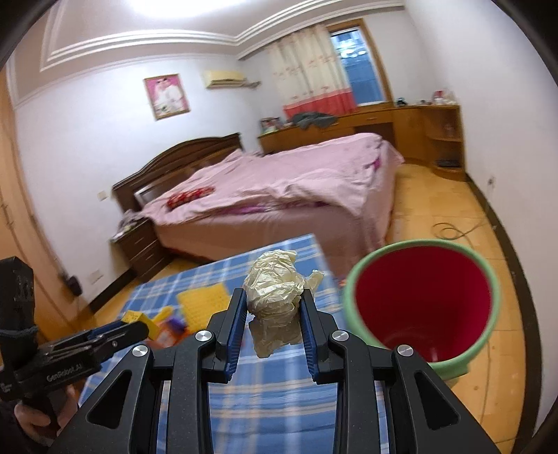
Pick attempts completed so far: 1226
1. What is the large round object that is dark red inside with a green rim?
A tub
2. What's the length of the vector from the air conditioner @ 223,78 to the spot at 264,175? Roughly is fine.
234 cm.
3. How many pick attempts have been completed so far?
So far, 1226 pick attempts have been completed.
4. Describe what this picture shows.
A bedroom with a pink-covered bed, a blue checked cloth, a round tub and a crumpled pale object in front of black gripper parts.
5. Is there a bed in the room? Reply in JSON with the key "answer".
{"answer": "yes"}
6. How far into the scene is the nightstand @ 140,244, counting from the camera? Roughly is fine.
172 cm.
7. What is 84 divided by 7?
12
